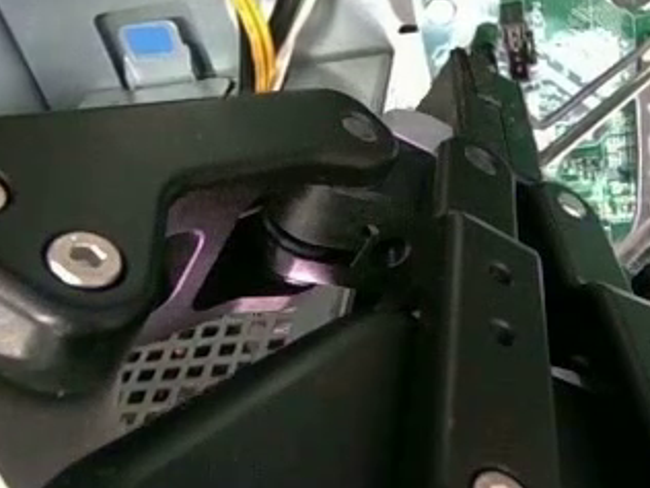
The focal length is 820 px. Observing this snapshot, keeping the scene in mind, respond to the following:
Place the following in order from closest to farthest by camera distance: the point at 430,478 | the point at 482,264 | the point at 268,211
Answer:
1. the point at 430,478
2. the point at 482,264
3. the point at 268,211

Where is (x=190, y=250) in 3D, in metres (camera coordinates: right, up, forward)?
(-0.016, -0.001, 0.104)

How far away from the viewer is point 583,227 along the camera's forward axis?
0.123m

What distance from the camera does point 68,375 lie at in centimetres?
7.5

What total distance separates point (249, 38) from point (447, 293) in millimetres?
96

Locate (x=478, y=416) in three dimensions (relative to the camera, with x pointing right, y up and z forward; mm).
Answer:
(14, -15, 73)

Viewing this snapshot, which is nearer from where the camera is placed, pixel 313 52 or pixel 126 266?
pixel 126 266

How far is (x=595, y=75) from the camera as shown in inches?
7.29

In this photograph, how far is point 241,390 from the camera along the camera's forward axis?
0.248 ft

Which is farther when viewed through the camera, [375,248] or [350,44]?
[350,44]

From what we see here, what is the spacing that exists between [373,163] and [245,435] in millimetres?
50

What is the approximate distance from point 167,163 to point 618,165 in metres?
0.143

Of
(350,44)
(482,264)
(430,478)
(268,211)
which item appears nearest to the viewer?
(430,478)

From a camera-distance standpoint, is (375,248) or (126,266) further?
(375,248)

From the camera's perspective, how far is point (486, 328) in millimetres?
84

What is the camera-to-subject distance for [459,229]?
0.098 meters

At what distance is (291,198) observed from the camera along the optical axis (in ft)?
0.368

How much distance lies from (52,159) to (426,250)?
43mm

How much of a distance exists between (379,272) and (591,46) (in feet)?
0.336

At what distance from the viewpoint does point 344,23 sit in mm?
198

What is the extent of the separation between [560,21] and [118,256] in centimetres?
13.4

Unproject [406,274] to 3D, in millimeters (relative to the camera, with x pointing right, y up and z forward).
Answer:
(10, -4, 102)

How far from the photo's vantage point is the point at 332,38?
0.201m
